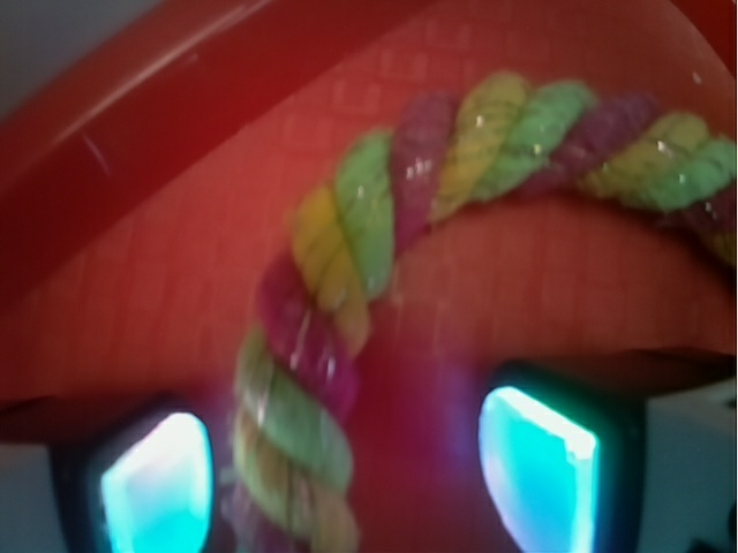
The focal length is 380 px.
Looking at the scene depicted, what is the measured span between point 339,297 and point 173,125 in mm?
40

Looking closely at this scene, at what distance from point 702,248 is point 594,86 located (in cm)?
3.7

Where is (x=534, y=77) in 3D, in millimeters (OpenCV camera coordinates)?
(35, -38, 69)

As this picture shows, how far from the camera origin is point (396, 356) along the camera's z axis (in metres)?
0.064

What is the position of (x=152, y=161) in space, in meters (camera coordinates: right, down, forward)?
(-0.033, -0.020, 0.062)

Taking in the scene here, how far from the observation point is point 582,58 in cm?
6.9

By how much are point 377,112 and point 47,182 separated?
0.055 m

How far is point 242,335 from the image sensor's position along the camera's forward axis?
64mm

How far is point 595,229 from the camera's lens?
0.217 ft

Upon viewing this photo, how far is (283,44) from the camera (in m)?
0.061

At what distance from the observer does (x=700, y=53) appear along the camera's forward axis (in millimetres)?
70

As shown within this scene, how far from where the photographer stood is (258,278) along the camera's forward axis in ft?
0.212

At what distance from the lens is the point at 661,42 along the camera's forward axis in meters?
0.070

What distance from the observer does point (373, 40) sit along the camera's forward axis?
0.069m

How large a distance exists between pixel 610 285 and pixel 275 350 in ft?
0.193

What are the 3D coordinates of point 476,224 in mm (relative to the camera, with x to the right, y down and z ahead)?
(22, -10, 66)

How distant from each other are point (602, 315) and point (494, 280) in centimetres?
2.1

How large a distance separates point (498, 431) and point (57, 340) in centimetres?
7.7
